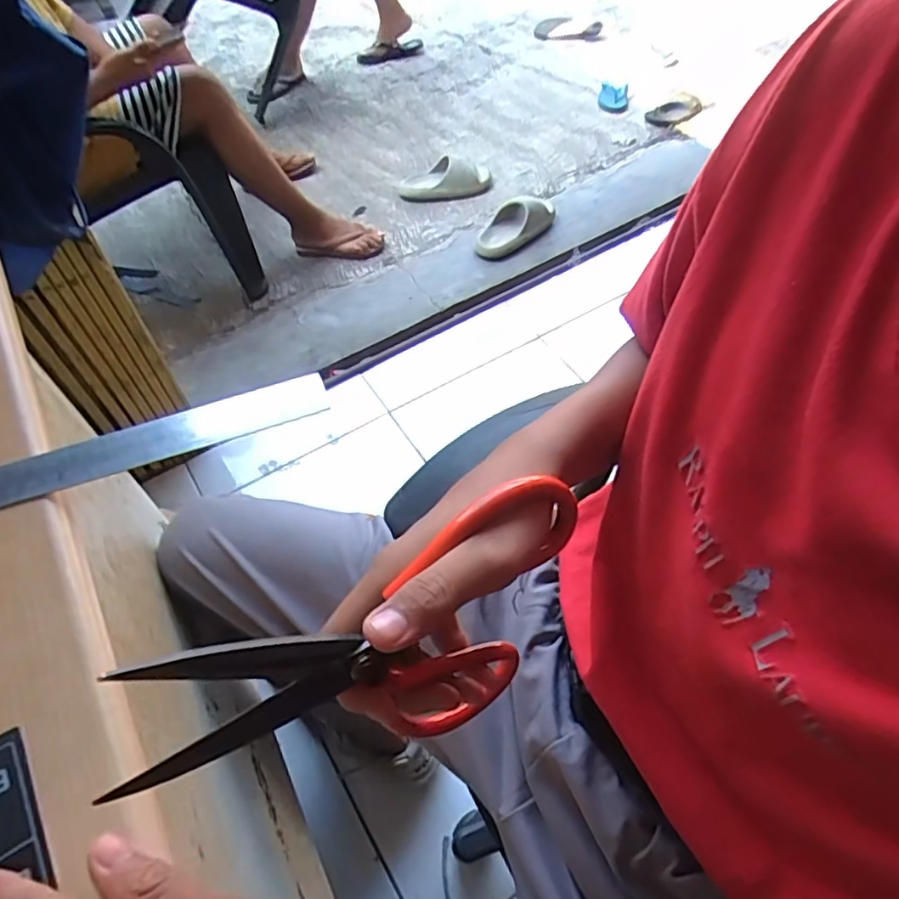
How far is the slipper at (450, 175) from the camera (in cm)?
171.7
